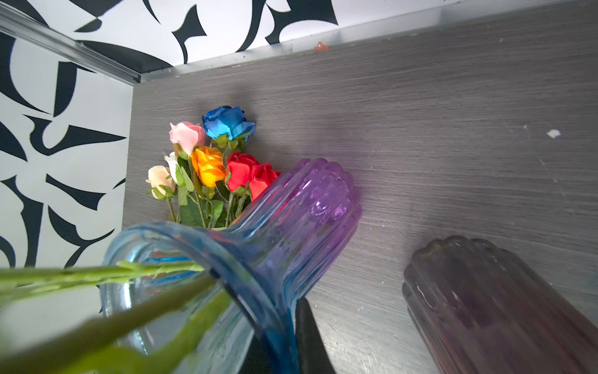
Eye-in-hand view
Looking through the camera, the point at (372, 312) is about 25.4 centimeters away.
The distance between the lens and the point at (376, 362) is 25.0 centimeters.
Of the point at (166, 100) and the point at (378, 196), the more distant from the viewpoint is the point at (166, 100).
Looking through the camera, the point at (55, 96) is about 41.7 centimeters away.
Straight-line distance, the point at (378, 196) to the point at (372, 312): 13.2 centimeters.
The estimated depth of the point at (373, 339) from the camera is 25.2 centimeters.
